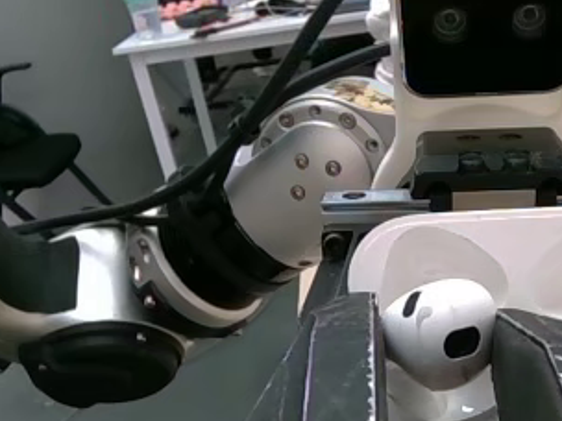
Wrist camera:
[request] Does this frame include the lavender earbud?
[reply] no
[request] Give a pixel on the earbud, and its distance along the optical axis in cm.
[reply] <439, 335>, 9.4cm
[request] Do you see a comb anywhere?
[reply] no
